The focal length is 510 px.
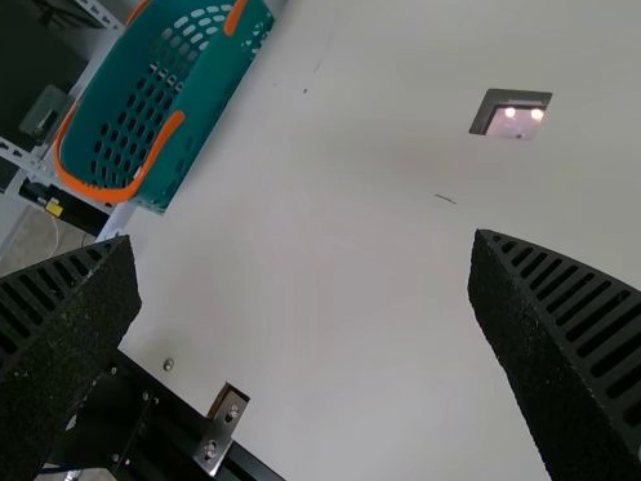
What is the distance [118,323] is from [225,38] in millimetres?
640

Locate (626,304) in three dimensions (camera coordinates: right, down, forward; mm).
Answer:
(49, 10, 79)

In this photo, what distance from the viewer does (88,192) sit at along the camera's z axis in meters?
0.712

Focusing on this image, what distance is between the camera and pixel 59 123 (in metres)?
1.195

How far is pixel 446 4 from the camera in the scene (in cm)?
56.3

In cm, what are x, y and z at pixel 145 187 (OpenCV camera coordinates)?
(-22.9, -6.9, 66.9)

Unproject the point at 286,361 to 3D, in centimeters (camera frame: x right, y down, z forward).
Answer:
(-3.2, 11.5, 47.9)

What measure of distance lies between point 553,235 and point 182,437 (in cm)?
40.4

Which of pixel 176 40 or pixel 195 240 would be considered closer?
pixel 195 240

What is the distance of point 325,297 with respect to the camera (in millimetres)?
486

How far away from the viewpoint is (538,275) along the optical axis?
0.093m

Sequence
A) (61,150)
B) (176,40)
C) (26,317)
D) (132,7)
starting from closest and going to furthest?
1. (26,317)
2. (61,150)
3. (176,40)
4. (132,7)

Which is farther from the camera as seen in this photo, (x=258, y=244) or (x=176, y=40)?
(x=176, y=40)

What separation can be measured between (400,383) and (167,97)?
687mm

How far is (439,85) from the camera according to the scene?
0.520 metres

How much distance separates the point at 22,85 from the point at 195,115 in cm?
71.4

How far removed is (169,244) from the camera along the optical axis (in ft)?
2.136

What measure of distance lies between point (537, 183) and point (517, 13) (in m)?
0.200

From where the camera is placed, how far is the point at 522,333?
91mm

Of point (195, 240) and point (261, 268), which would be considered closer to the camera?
point (261, 268)

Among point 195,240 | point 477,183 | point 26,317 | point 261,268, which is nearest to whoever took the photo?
point 26,317

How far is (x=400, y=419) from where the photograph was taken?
39.8 centimetres

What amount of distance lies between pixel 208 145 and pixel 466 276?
0.420 m
